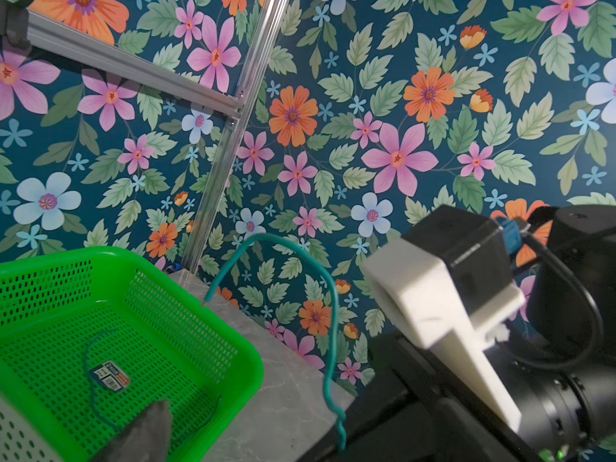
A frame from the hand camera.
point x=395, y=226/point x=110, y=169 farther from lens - point x=395, y=226
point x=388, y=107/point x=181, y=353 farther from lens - point x=388, y=107
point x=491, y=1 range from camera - 0.532 meters
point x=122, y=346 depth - 0.500 meters
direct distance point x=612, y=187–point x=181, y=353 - 0.786 meters
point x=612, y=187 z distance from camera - 0.504 meters
